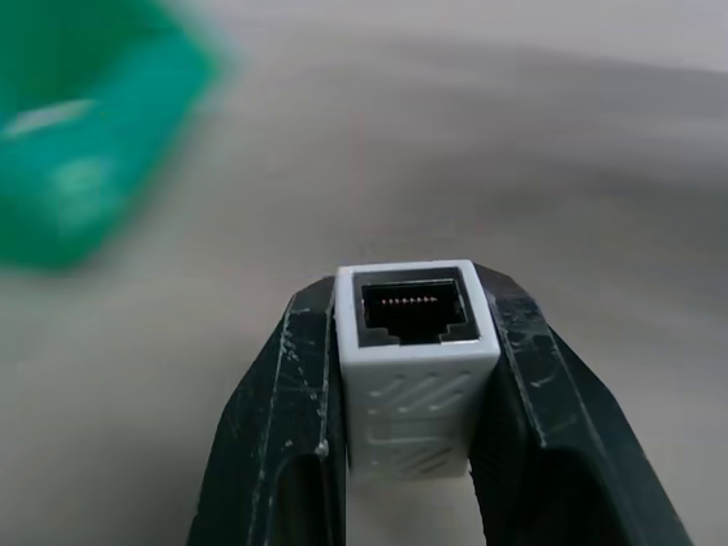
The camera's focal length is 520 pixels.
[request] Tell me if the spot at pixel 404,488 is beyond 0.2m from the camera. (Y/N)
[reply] N.
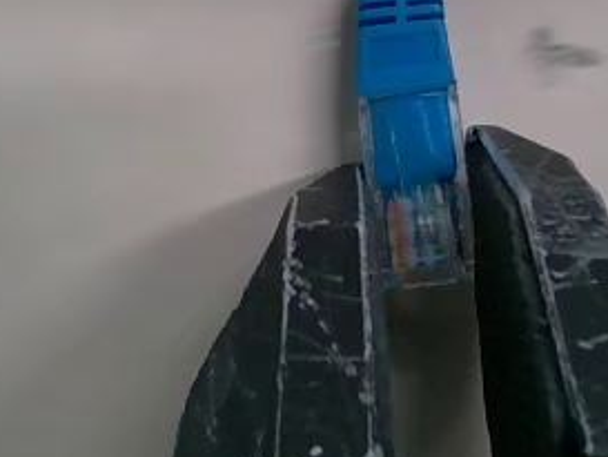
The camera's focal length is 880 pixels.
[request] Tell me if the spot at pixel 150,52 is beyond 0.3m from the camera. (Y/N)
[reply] N.
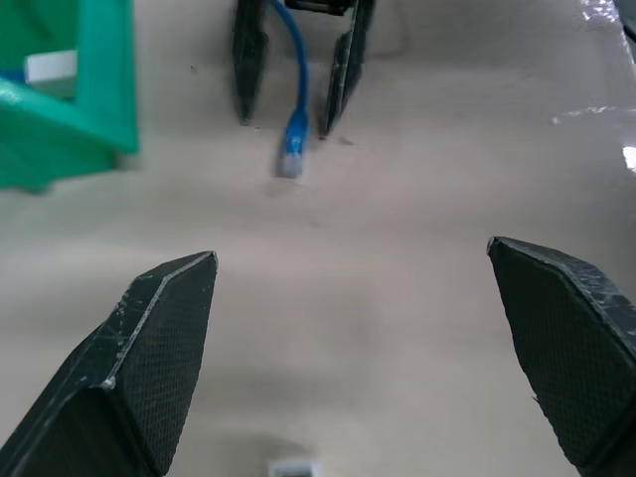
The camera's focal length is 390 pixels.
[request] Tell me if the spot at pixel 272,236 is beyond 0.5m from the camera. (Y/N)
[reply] N.
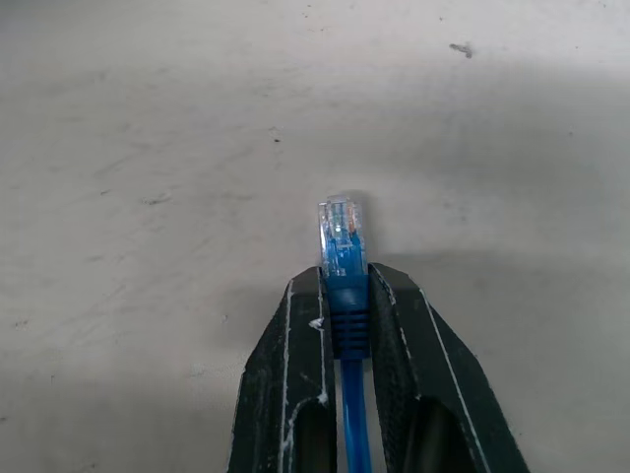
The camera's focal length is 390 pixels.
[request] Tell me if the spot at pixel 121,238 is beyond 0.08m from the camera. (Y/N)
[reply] Y.
